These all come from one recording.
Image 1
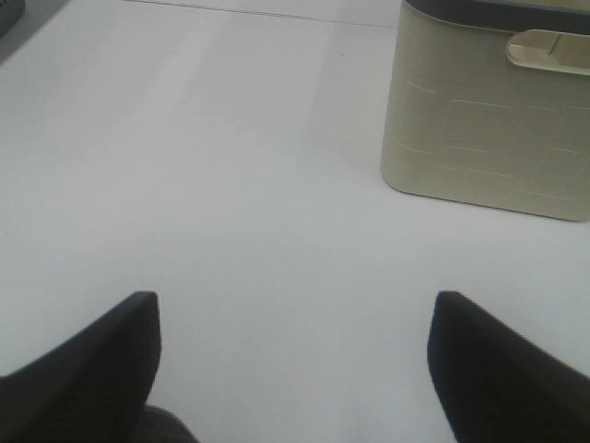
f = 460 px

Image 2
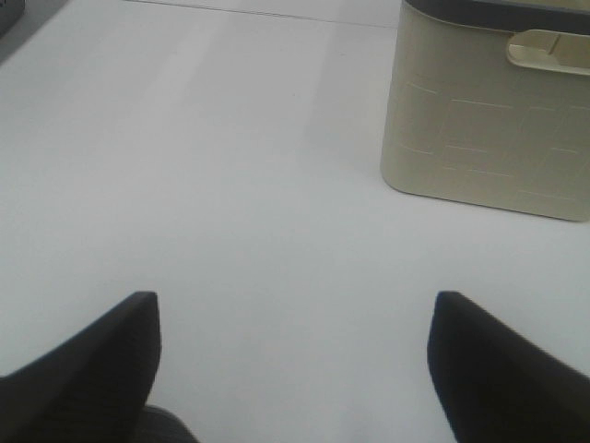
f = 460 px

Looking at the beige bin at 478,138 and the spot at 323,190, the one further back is the spot at 323,190.
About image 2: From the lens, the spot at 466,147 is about 15.6 in away.
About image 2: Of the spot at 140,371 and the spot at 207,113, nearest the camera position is the spot at 140,371.
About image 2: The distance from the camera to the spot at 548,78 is 12.9 in.
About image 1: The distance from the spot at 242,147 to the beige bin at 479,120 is 9.6 in.
